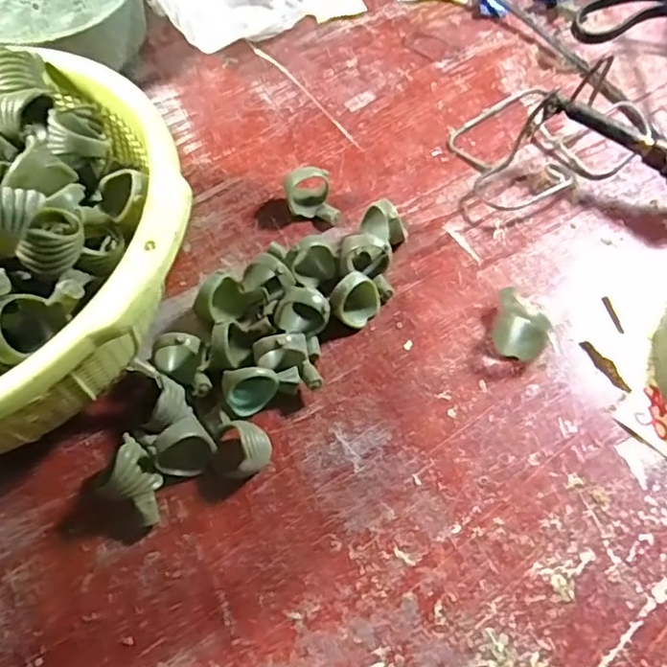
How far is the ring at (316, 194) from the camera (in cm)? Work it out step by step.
Opposite edges: (310, 166), (310, 219)
Real size ≈ 2.8 cm
Apparent size = 219 − 166 = 53 px
Focal length ≈ 580 px
Distance from the camera = focal length × real size / apparent size = 580 × 2.8 / 53 = 30.6 cm
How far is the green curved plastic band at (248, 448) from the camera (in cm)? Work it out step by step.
Opposite edges: (243, 420), (243, 479)
Real size ≈ 2.4 cm
Apparent size = 479 − 420 = 59 px
Distance from the camera = focal length × real size / apparent size = 580 × 2.4 / 59 = 23.6 cm
